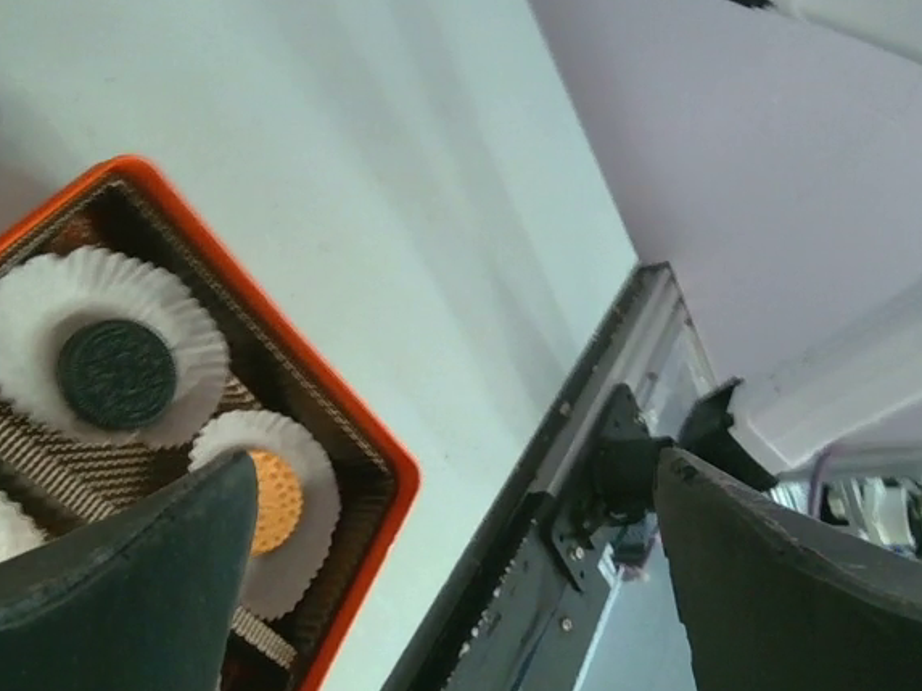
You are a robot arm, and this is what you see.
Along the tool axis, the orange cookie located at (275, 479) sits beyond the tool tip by 9.4 cm.
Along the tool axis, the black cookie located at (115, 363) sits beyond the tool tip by 10.4 cm.
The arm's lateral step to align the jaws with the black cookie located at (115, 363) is 14.0 cm to the left.
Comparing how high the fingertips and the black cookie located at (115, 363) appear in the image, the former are lower.
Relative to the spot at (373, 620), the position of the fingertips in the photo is higher.
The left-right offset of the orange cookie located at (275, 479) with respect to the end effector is 8.8 cm to the left.
